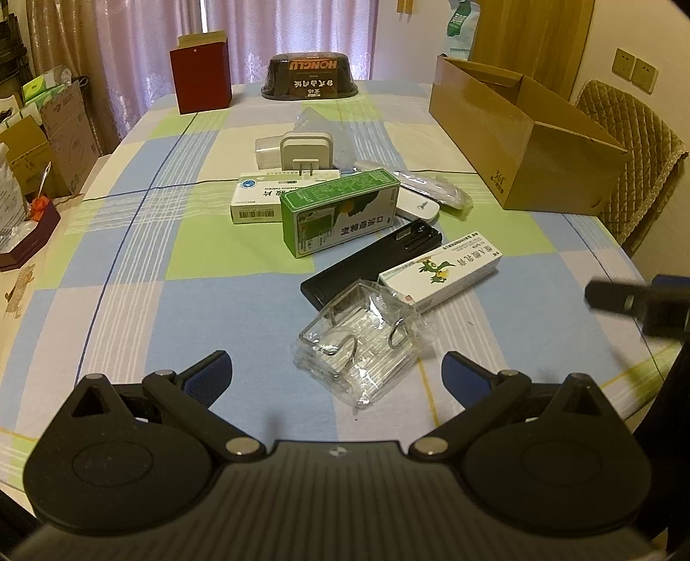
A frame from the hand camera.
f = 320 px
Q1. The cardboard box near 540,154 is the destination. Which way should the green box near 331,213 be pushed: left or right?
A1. Right

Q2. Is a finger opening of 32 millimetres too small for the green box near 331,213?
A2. Yes

